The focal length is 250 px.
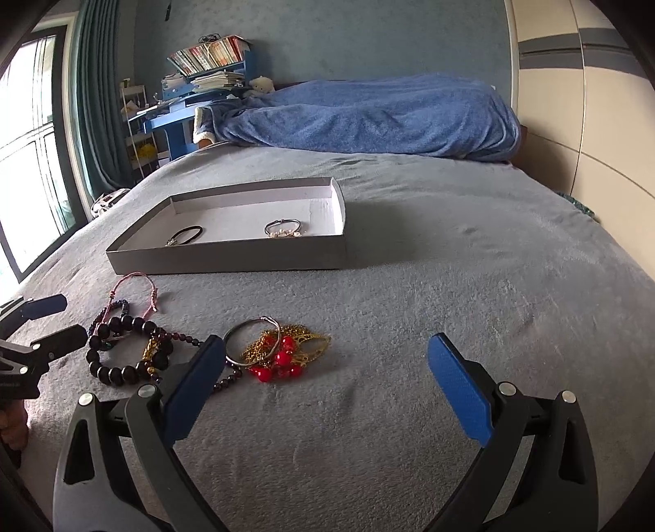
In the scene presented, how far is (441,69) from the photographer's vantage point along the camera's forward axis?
3.864 ft

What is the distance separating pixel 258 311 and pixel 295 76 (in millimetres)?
1814

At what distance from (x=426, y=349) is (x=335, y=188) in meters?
0.255

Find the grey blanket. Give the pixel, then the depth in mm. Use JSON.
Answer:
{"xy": [450, 286], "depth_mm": 214}

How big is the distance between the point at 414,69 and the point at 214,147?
1.406 metres

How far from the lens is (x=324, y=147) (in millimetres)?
889

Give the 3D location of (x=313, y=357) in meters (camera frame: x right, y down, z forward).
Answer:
(-0.007, 0.059, 0.162)

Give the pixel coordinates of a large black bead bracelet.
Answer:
[116,372]

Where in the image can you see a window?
[29,142]

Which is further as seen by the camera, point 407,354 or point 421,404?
point 407,354

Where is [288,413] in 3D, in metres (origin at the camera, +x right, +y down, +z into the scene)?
(-0.021, 0.084, 0.129)

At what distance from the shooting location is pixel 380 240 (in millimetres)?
289

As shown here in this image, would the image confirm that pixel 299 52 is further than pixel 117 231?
Yes

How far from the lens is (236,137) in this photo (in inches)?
36.55

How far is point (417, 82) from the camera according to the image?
34.52 inches

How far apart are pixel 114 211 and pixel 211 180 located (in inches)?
10.55

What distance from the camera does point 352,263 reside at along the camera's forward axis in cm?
25.2

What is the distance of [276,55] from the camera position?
1.280 m

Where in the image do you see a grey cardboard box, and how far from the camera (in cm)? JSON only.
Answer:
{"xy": [230, 258], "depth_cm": 23.2}

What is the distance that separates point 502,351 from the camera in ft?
0.488

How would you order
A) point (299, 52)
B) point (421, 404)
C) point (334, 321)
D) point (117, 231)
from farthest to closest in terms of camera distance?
1. point (299, 52)
2. point (117, 231)
3. point (334, 321)
4. point (421, 404)
